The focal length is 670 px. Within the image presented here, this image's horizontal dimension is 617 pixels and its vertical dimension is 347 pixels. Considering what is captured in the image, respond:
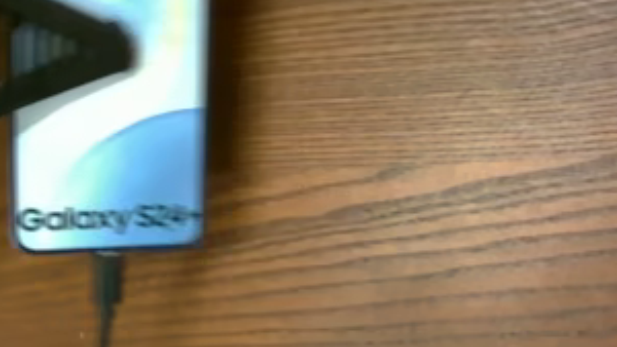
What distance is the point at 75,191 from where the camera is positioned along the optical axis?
24.6 cm

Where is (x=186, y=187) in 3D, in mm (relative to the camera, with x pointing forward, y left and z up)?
(261, 49, -6)

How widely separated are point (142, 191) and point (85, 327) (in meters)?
0.127

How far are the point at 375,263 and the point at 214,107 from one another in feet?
0.356

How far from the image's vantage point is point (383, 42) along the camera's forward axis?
0.307 meters

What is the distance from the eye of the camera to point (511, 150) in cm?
28.8

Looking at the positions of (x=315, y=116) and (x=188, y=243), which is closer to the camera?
(x=188, y=243)

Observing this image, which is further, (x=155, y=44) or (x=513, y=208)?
(x=513, y=208)

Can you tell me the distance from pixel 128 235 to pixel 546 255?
6.60 inches

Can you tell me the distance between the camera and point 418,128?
30.0 centimetres

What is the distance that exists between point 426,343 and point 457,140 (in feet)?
0.289

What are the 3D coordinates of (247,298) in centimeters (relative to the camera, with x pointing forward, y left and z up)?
(31.7, 3.0, -6.0)

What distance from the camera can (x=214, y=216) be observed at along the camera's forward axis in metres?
0.325

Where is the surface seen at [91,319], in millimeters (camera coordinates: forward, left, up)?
(341, 115, -77)

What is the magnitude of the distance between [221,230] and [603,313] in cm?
16.6

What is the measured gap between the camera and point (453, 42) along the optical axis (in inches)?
11.73

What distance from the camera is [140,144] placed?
9.93 inches

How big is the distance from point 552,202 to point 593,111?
3.9 centimetres

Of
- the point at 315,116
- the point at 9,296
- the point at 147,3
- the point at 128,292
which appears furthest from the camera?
the point at 9,296

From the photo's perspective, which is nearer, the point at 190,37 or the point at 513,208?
the point at 190,37

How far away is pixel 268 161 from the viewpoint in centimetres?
31.9

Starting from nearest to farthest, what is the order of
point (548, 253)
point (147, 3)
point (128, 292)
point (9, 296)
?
point (147, 3) < point (548, 253) < point (128, 292) < point (9, 296)

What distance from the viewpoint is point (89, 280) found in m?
0.343
